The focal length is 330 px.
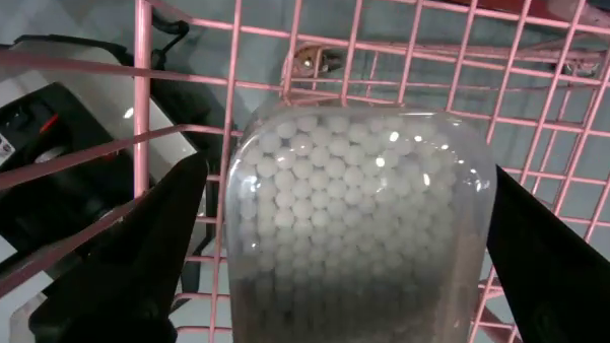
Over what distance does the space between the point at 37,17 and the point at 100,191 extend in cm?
44.7

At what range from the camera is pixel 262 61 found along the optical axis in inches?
29.29

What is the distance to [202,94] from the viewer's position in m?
0.740

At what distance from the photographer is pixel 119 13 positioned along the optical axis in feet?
2.400

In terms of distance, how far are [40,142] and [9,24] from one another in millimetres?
367

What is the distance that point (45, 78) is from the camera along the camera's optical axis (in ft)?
1.789

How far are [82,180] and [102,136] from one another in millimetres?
103

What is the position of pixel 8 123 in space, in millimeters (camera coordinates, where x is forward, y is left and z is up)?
(600, 528, 86)

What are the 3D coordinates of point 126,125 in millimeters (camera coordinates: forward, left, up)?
(573, 304, 78)

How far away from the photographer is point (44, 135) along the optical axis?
1.960ft

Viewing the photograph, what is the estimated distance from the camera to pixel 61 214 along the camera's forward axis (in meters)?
0.613

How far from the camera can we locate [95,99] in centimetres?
55.6

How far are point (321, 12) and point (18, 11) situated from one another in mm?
671

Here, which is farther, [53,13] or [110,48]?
[53,13]

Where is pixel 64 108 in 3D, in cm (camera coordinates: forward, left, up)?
(56.7, 40.5, 10.7)

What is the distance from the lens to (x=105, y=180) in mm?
636

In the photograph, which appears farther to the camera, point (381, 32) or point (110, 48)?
point (381, 32)

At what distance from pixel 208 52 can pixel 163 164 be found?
273 mm

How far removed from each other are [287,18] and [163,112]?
0.326m

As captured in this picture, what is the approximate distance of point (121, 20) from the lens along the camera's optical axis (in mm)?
733

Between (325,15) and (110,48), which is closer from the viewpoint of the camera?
(110,48)
